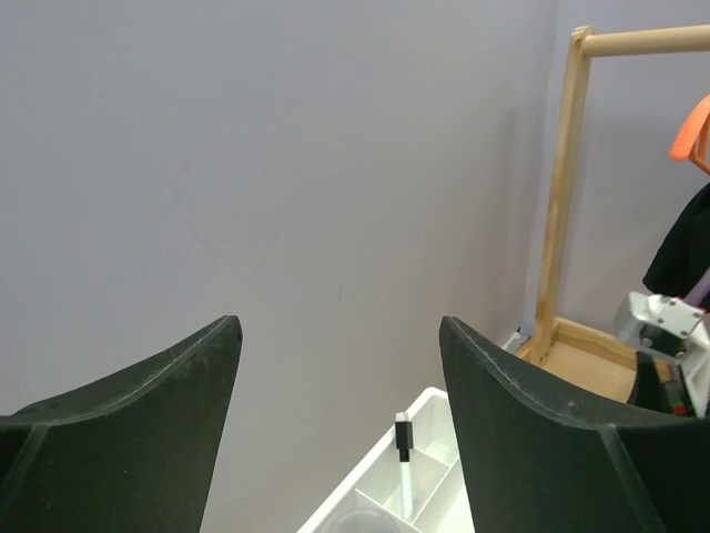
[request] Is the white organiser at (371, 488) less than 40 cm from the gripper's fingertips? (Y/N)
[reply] Y
